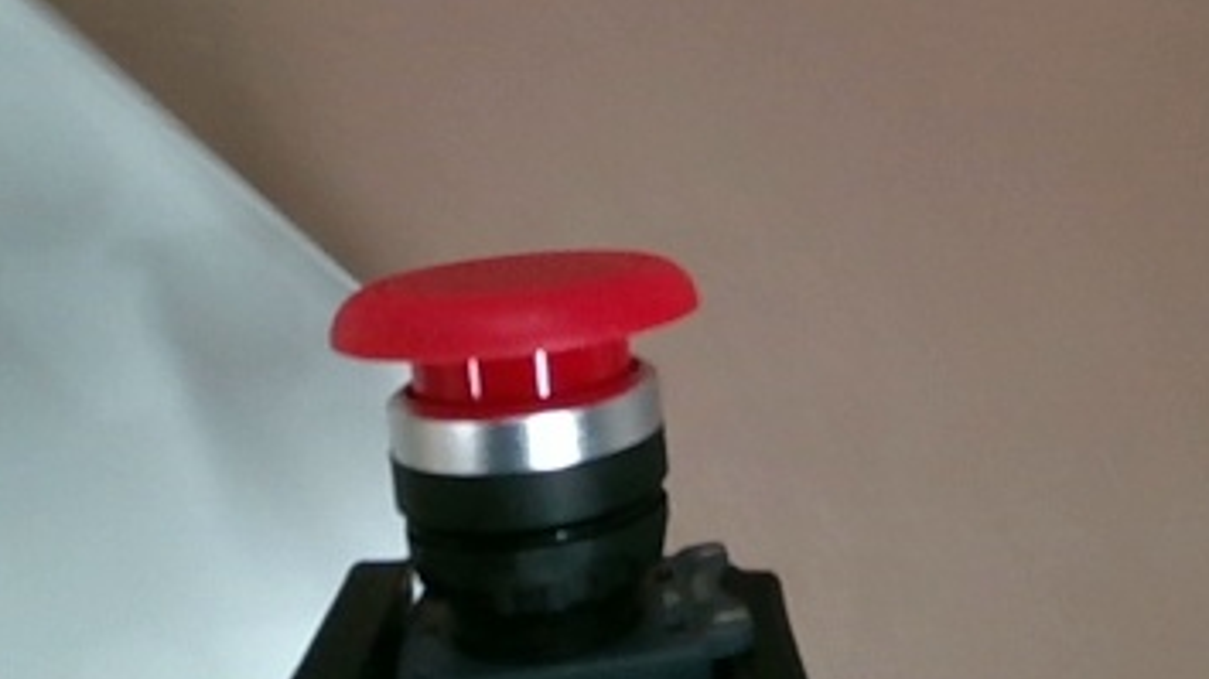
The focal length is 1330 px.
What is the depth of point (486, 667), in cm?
13.5
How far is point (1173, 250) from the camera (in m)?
0.459
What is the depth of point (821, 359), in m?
0.437
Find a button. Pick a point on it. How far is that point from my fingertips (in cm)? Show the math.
Where the fingertips would meet: at (573, 646), depth ≈ 16.4 cm
Button: at (520, 332), depth ≈ 13.7 cm
Ahead = object depth − fingertip depth = 13.7 − 16.4 = -2.7 cm
Right of the fingertips ≈ -0.4 cm
Down from the fingertips ≈ -4.2 cm
Total distance = √(ahead² + right² + down²) = √((-2.7)² + (-0.4)² + (-4.2)²) = 5.0 cm
